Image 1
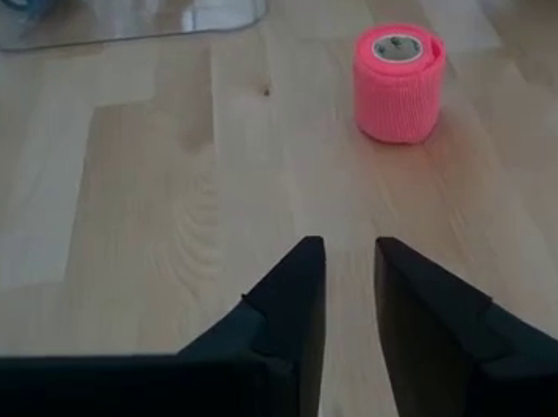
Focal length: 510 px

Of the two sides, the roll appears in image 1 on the right.
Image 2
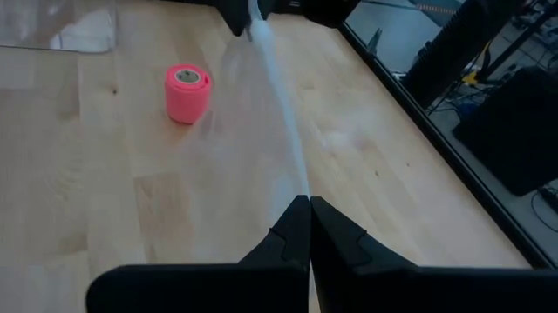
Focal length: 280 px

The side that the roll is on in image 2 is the left.
